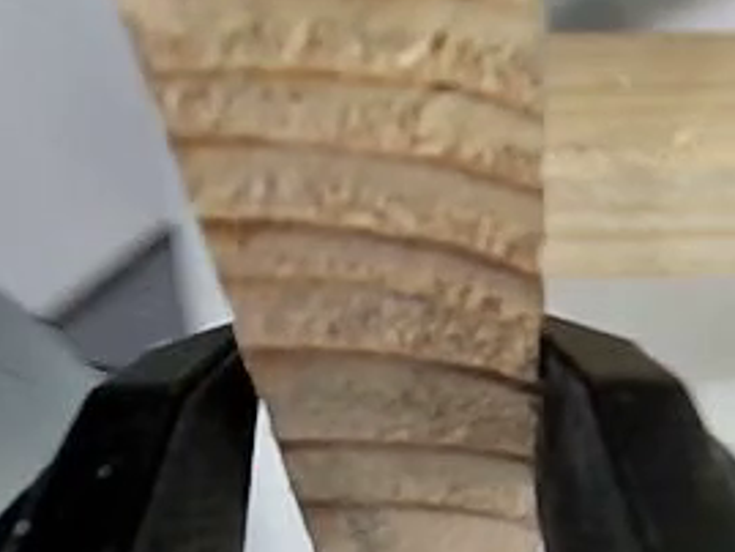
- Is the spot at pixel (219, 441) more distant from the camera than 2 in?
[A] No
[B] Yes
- B
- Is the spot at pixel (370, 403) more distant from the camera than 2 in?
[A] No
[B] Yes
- B
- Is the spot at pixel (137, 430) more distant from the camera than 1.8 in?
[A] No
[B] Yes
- B
